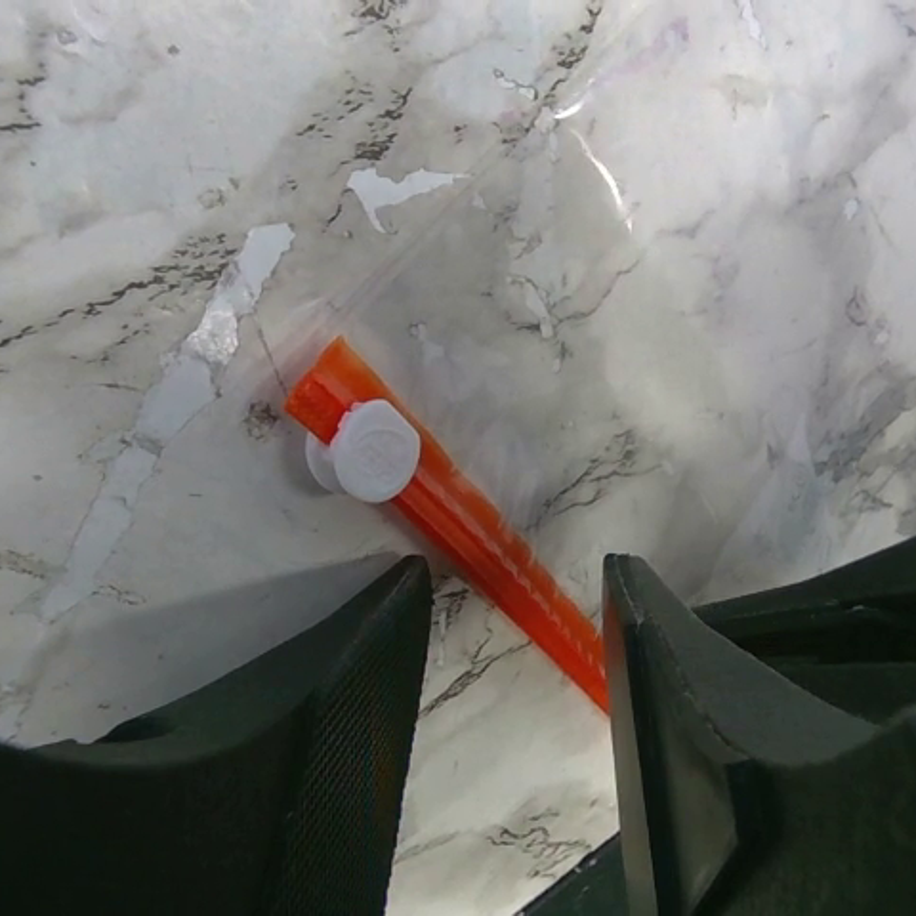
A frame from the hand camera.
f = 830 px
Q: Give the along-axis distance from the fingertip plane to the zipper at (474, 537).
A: 9 mm
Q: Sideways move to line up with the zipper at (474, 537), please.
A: left 8 mm
